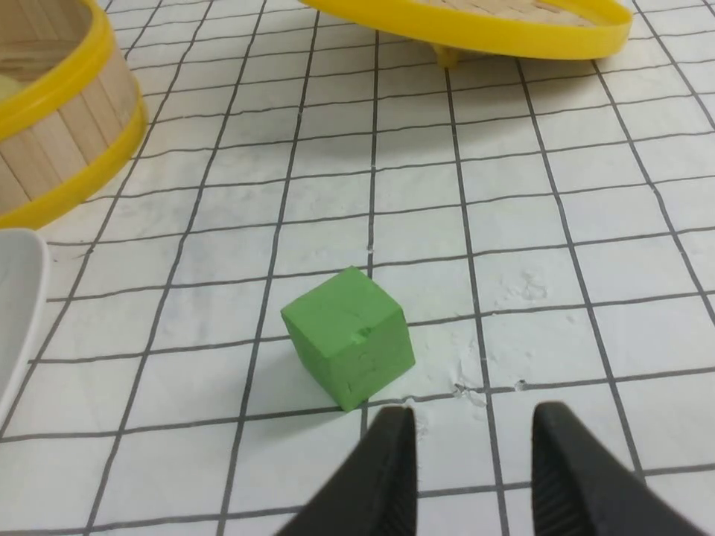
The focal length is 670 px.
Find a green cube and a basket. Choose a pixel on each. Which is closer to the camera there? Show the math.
Green cube: at (348, 337), depth ≈ 23.1 cm
Basket: at (33, 157), depth ≈ 34.4 cm
Depths: 23.1 < 34.4
Closer: green cube
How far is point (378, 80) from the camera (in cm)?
44.1
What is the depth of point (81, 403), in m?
0.27
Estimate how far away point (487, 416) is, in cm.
24.2
